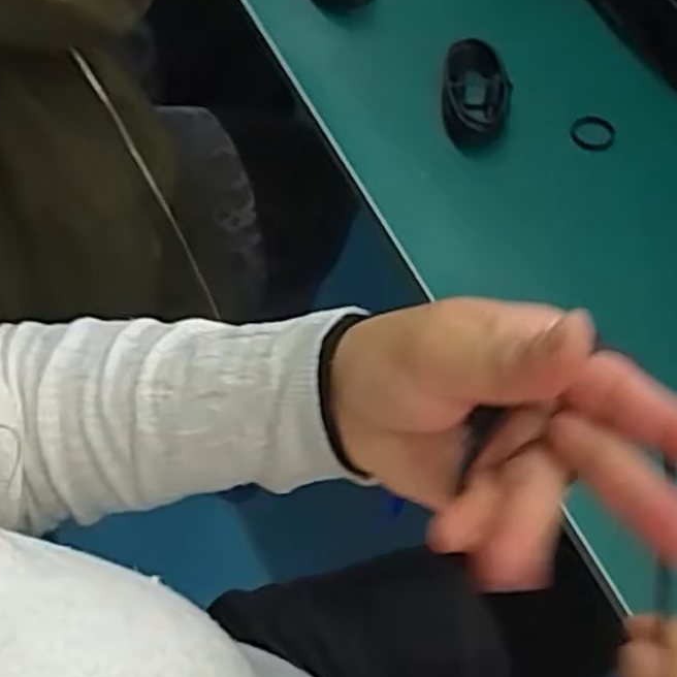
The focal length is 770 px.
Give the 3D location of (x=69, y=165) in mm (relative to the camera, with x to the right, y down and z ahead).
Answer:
(-181, -114, 617)

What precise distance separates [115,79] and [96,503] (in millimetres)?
357

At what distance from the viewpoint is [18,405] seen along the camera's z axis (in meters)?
0.36

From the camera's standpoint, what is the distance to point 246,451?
12.44 inches

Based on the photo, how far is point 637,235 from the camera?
47.0 centimetres

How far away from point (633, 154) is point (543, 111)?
0.216 feet

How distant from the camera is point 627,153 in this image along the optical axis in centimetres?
49.9

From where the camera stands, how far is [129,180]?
2.081 feet

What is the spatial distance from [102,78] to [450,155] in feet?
0.82

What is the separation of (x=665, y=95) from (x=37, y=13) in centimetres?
36.6

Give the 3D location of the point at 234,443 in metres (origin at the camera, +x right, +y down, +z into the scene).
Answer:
(-0.039, 0.043, 0.316)

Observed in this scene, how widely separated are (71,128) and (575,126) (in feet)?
1.13

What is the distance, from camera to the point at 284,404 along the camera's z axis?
0.30 m

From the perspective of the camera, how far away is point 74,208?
629 millimetres

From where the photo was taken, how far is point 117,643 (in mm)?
226

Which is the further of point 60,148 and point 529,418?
point 60,148

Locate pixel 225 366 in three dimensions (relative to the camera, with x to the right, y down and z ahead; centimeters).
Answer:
(-4.1, 1.3, 31.5)

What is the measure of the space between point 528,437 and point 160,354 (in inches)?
6.47

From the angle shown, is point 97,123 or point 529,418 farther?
point 97,123

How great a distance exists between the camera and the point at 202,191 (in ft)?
2.25
